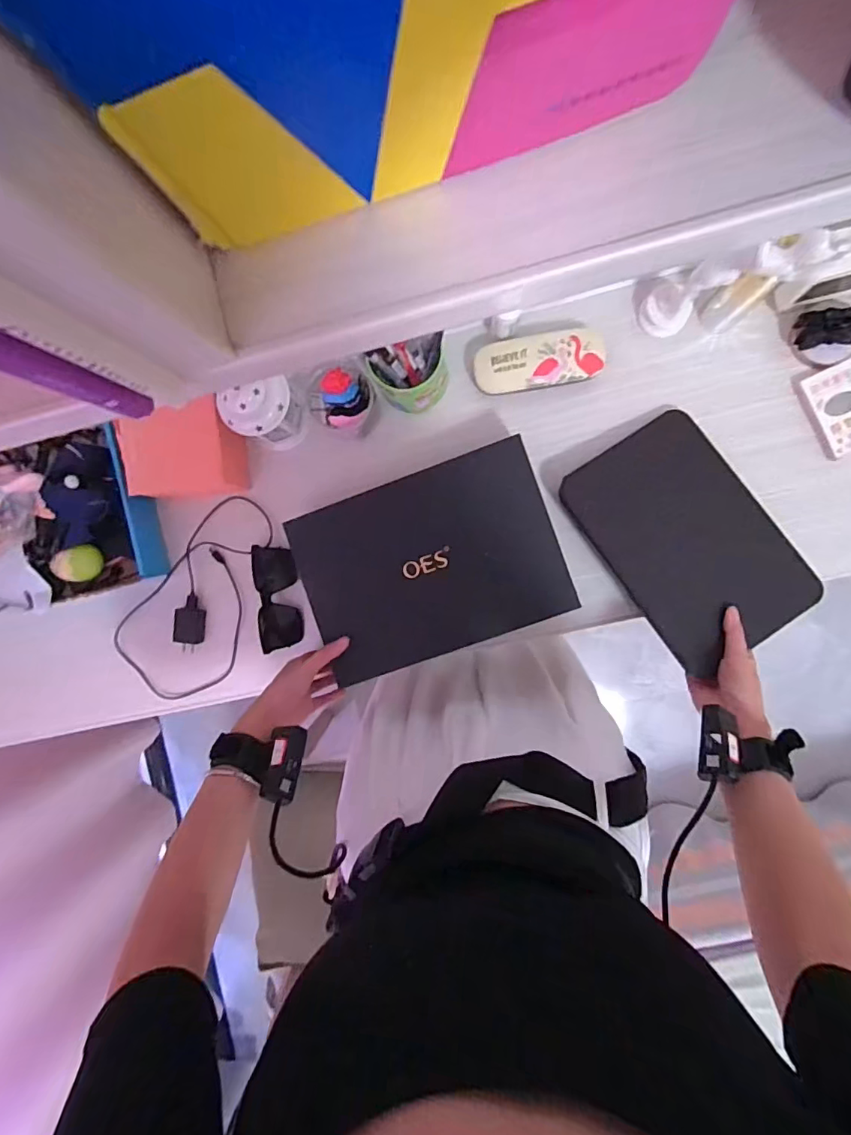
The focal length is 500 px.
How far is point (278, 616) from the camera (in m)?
0.657
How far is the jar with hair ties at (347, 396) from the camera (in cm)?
62.1
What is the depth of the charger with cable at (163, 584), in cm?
68.7
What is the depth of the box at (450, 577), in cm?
58.7
